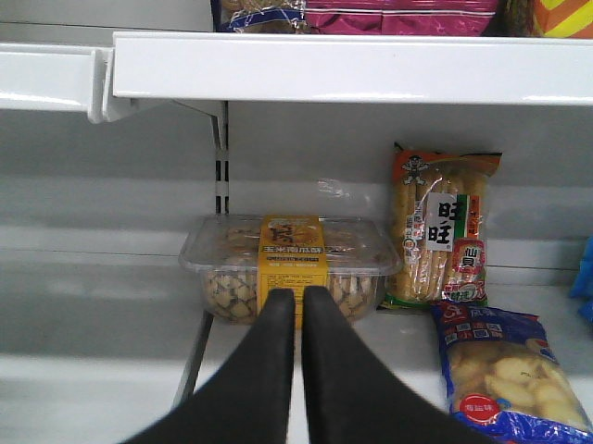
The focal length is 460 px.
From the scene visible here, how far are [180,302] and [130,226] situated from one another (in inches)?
5.39

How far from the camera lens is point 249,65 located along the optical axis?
21.3cm

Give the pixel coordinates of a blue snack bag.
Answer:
[501, 371]

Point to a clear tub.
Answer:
(290,265)

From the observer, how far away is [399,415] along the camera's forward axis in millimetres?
65

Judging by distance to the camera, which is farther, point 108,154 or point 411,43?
point 108,154

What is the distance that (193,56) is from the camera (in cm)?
21.5

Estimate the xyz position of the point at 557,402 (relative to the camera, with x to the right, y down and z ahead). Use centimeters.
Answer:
(21.3, 15.8, 37.7)

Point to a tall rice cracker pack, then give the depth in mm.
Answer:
[444,236], 554 mm

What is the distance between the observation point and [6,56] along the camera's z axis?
0.743ft

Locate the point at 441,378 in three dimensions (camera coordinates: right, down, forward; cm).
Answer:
(14.2, 16.6, 45.2)

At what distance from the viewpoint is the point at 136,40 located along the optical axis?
216mm

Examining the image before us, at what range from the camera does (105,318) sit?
53.6 centimetres

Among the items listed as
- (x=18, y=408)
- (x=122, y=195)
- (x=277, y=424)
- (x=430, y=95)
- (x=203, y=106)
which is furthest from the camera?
(x=122, y=195)

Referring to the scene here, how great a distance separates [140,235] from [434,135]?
0.417 metres

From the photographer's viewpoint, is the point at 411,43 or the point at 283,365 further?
the point at 411,43

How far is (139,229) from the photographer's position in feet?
2.068

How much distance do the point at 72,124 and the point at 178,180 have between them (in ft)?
0.484

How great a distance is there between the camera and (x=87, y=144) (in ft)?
1.944

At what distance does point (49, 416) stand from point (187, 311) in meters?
0.188
